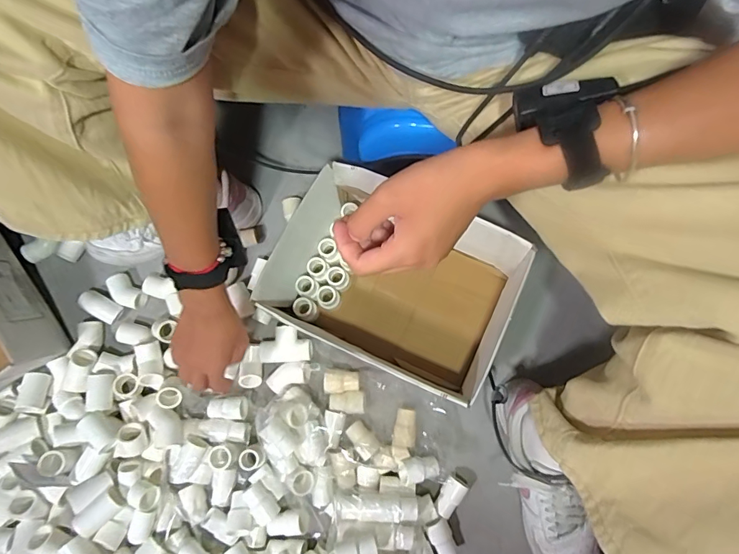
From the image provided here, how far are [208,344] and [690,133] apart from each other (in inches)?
19.29

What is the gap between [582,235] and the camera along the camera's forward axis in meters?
0.364

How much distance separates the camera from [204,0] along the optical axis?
0.873ft

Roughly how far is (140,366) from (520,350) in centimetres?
54.0

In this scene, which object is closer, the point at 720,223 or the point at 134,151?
the point at 720,223

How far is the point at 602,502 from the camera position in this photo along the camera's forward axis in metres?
0.414

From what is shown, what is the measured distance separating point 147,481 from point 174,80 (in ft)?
1.746

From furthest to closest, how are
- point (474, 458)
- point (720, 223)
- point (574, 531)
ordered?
point (474, 458), point (574, 531), point (720, 223)

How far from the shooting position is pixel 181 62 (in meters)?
0.285

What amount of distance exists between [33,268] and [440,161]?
0.699m

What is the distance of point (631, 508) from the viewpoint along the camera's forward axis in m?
0.386

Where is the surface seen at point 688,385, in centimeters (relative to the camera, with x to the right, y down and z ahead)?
(23.1, 7.9, 31.1)

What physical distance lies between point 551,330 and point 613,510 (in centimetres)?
28.9

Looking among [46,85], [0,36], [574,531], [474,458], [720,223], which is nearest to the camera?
[720,223]

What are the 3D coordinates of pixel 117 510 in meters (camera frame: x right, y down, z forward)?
(-0.322, 0.300, 0.586)

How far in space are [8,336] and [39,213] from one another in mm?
207

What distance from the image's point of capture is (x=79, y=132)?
1.371 feet

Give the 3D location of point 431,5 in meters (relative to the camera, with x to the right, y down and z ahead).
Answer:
(0.042, -0.184, 0.300)

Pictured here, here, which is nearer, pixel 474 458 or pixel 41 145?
pixel 41 145

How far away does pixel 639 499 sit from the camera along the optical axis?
380 millimetres

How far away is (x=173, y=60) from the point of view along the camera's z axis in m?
0.279

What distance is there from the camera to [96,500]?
58.0 cm

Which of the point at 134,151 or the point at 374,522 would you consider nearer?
the point at 134,151
